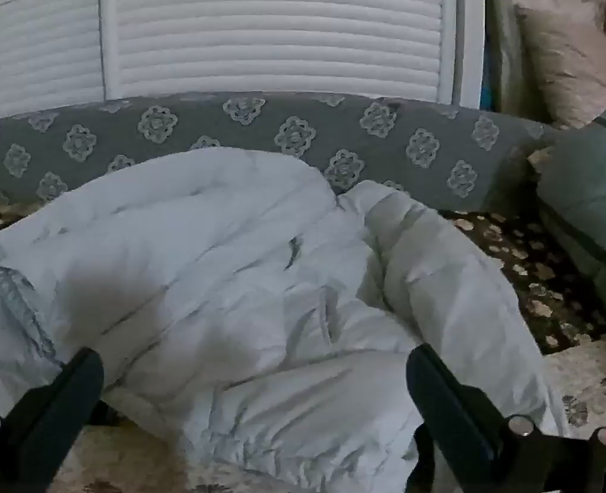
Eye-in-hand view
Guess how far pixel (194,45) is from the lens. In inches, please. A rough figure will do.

Roughly 33 in from the viewpoint.

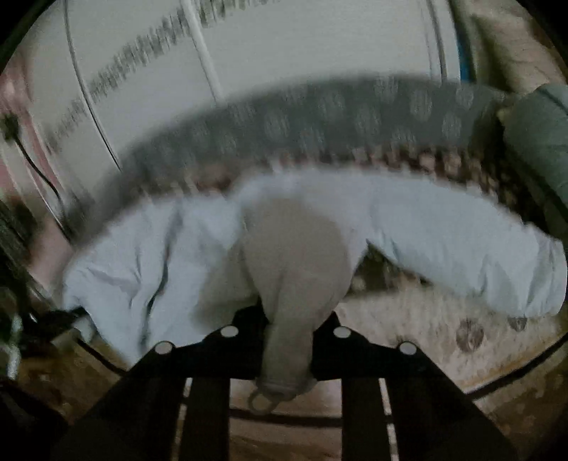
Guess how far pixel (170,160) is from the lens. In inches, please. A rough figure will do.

Roughly 30 in from the viewpoint.

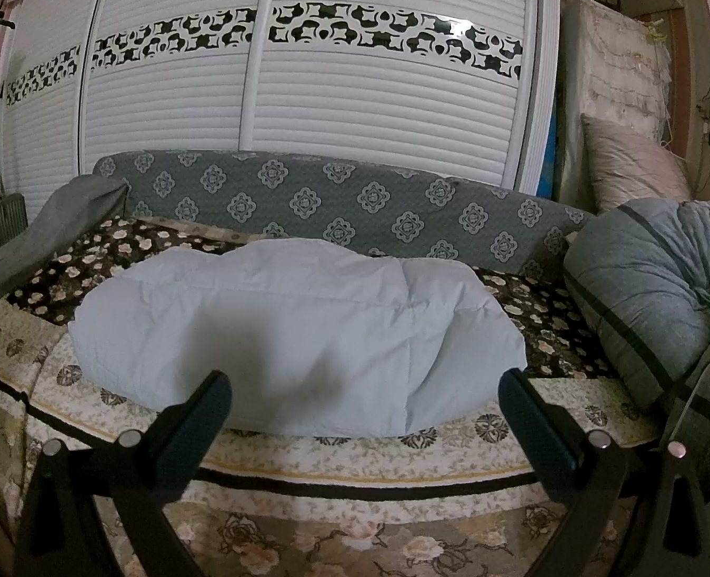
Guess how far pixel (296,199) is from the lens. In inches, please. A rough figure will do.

Roughly 33 in from the viewpoint.

